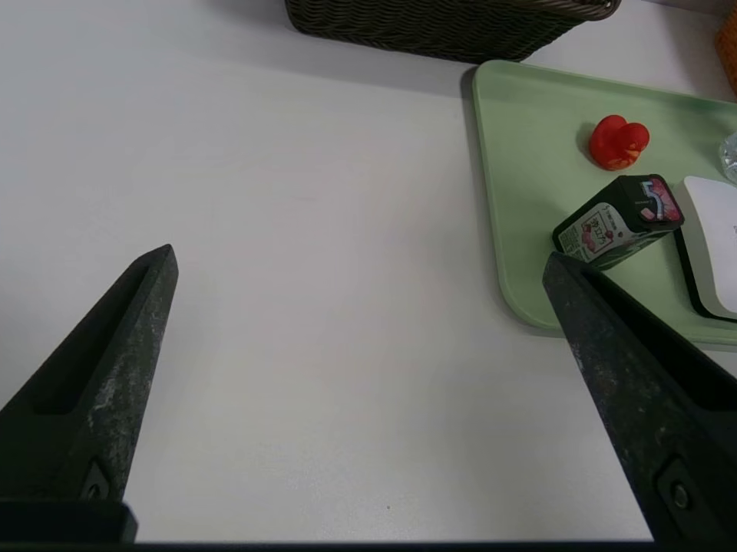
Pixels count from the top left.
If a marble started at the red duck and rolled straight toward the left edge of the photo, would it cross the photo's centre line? yes
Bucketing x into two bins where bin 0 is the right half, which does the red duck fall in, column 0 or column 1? column 0
